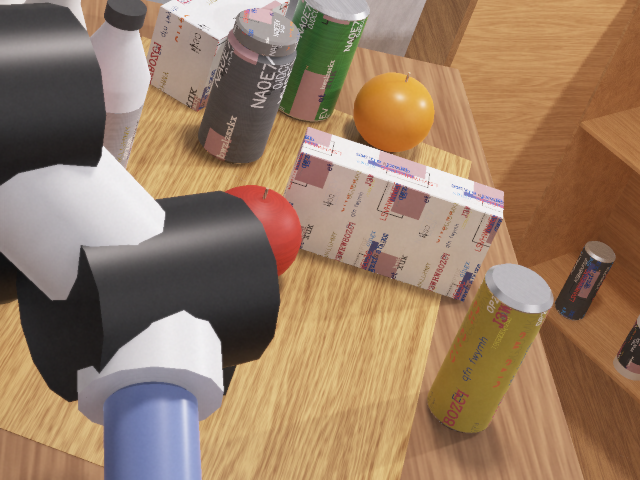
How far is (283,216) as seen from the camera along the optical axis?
3.761 feet

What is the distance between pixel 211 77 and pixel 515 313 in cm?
43.1

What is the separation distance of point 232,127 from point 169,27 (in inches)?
4.88

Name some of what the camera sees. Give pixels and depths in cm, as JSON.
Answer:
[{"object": "box", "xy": [195, 45], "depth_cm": 132.2}]

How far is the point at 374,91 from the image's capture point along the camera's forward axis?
1.363m

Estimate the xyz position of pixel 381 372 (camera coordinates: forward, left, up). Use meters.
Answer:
(1.146, -0.048, -0.104)

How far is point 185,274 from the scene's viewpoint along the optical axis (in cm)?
80.8

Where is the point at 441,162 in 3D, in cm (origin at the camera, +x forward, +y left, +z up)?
(141.5, -11.8, 7.5)

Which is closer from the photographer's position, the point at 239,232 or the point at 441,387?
the point at 239,232

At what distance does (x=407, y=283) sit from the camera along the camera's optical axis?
124.6 cm

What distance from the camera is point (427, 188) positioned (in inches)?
47.10

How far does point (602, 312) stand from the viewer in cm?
244.7

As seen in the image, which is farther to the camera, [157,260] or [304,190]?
[304,190]

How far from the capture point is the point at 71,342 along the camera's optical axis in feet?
2.661

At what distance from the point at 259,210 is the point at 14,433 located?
27.0 cm

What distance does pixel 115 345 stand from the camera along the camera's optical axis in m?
0.786

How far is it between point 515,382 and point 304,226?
0.217 meters

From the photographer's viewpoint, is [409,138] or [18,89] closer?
[18,89]
